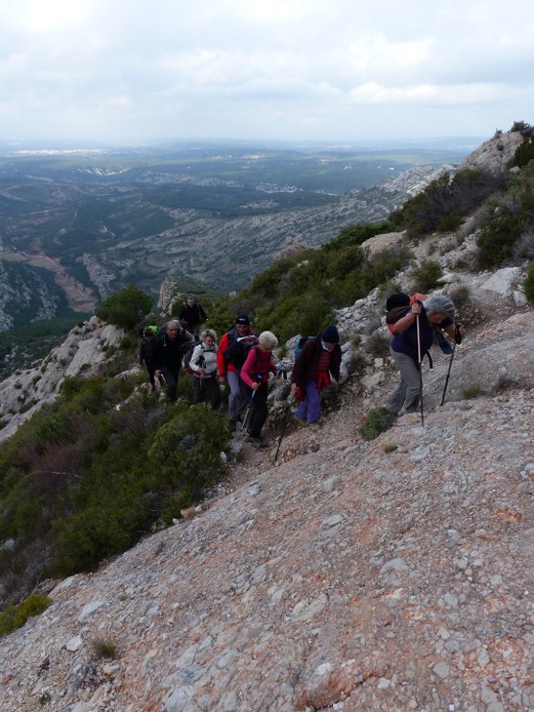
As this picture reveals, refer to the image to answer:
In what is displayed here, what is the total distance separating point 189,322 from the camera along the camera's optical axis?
38.5ft

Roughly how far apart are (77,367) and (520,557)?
80.4ft

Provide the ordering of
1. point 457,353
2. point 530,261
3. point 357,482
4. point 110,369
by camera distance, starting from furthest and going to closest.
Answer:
point 110,369 → point 530,261 → point 457,353 → point 357,482

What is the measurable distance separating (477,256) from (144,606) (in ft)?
31.9

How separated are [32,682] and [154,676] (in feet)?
5.67

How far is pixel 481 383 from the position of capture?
622cm

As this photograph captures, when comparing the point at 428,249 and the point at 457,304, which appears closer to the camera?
the point at 457,304

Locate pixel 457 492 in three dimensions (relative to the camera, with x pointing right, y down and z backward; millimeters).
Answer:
(1828, 1310, -4210)

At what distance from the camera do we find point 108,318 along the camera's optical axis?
25.1 metres

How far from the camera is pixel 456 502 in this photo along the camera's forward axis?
4105 mm

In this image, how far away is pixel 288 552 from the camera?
471 centimetres

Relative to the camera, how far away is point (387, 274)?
12.2 meters

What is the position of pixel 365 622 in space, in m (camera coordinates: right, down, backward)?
(0.73, 1.98, -3.29)

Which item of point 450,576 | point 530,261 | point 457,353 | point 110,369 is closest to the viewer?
point 450,576

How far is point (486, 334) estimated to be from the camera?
7582mm

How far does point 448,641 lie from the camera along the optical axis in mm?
2885

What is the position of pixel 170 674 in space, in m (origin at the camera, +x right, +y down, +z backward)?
(-0.84, 2.78, -3.84)

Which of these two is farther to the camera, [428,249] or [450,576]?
[428,249]

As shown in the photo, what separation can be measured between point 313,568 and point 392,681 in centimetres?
142

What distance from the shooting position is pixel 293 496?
5.92 meters

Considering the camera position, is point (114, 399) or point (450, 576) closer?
point (450, 576)

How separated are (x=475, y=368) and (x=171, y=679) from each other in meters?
5.46

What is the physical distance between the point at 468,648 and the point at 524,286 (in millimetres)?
6983
